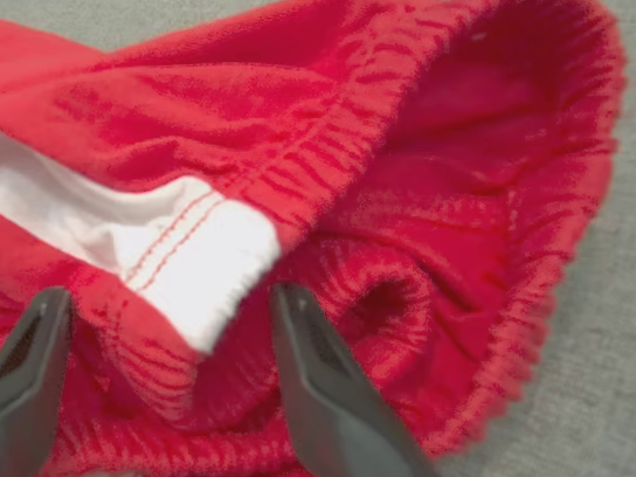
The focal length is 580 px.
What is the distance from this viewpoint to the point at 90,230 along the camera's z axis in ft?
0.348

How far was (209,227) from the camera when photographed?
9.8 cm

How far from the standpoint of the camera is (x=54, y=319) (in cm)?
9.0

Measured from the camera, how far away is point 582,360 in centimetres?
12.0

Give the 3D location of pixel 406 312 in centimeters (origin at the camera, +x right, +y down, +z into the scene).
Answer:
(1.5, 1.3, 11.2)

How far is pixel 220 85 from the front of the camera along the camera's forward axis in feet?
0.383

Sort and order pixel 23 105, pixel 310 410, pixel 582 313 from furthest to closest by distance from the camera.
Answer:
pixel 582 313
pixel 23 105
pixel 310 410

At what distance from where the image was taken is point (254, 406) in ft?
0.351

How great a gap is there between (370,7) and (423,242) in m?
0.048

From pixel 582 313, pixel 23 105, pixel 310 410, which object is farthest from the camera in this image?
pixel 582 313

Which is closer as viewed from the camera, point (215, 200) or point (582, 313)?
point (215, 200)

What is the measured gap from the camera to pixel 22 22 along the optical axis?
0.833 ft

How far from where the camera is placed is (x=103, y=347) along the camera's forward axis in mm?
97

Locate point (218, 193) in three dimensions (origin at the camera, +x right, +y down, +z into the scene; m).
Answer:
(-0.017, -0.008, 0.103)

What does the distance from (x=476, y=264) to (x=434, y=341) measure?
0.055ft

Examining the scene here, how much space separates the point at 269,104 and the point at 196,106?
15mm

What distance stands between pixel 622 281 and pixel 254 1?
158 millimetres

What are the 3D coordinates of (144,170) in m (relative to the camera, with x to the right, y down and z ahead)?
(-0.032, -0.013, 0.107)

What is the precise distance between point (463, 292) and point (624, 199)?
4.8cm

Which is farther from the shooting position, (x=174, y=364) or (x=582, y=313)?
(x=582, y=313)

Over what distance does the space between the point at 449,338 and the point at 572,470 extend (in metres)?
0.028

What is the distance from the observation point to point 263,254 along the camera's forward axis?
3.77 inches
